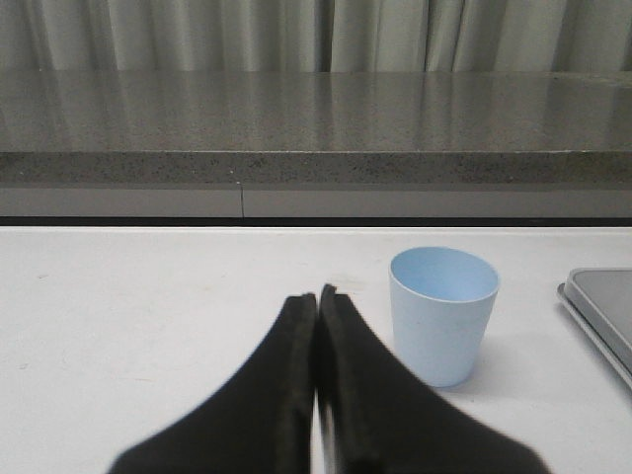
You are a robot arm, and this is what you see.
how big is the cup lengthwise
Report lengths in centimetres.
About 10.3 centimetres.

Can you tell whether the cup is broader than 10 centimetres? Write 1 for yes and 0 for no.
0

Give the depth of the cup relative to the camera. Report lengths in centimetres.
About 38.5 centimetres.

